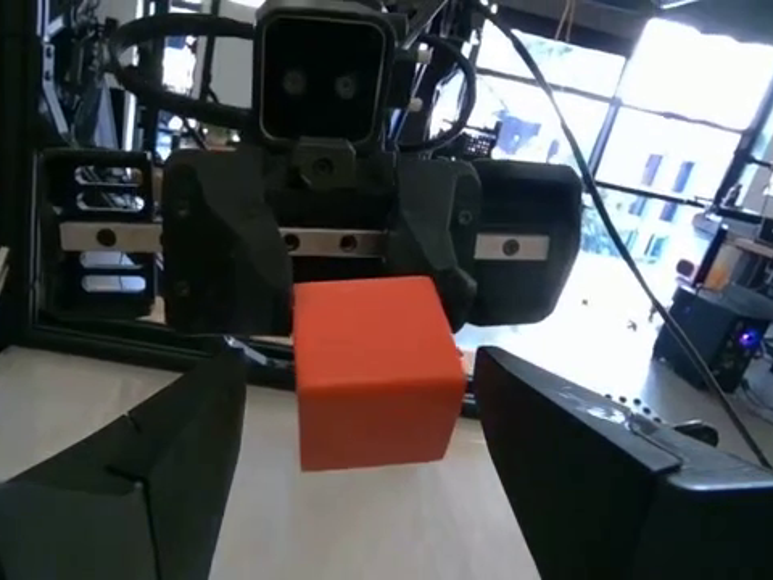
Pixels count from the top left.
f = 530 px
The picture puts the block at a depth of nine centimetres.
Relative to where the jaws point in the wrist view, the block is one centimetre up.
